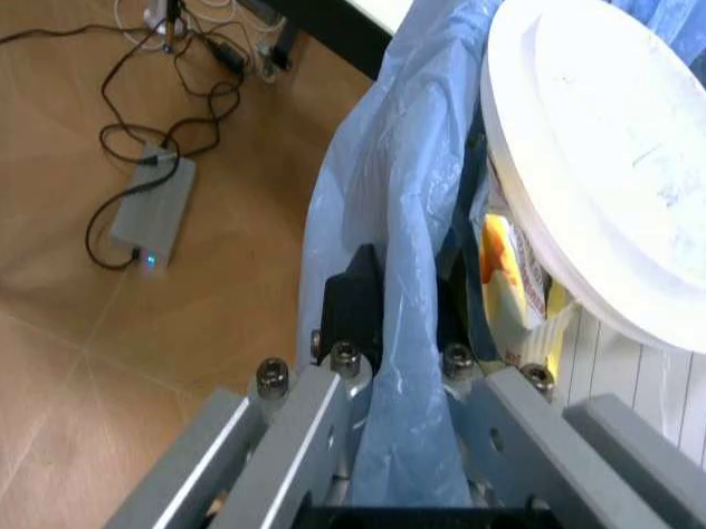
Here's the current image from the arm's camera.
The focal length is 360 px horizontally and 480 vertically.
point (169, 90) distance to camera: 114 cm
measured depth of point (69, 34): 106 cm
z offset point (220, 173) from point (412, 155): 103 cm
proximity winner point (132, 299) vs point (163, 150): point (132, 299)
